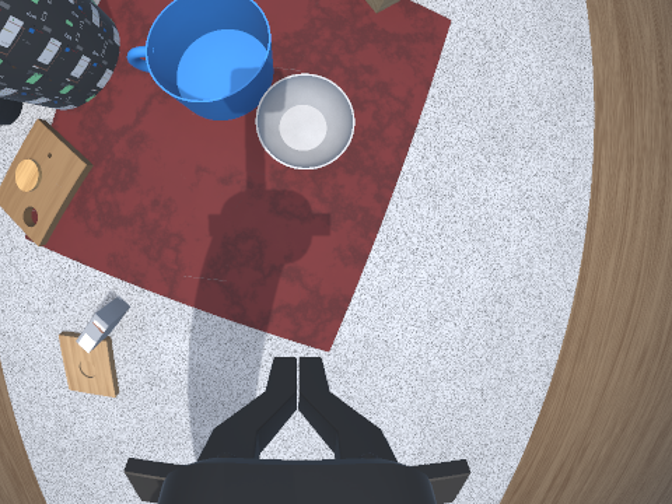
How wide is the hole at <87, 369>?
about 23 mm
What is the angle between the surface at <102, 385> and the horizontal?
about 0°
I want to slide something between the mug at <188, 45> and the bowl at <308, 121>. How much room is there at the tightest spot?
about 6 mm
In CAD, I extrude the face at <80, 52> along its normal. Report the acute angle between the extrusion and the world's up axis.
about 88°
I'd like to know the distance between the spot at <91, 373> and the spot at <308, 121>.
about 364 mm
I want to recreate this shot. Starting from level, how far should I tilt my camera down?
about 77°
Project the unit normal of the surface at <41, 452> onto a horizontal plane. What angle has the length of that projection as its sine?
about 0°
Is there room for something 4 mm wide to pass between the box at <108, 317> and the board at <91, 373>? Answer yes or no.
yes
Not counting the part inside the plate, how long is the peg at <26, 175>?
about 7 mm
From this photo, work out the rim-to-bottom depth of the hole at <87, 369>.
about 3 mm
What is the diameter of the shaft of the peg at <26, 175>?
about 34 mm
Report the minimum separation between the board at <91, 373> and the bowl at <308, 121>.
about 263 mm
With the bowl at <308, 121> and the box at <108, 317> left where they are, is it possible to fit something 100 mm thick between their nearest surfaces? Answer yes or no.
yes
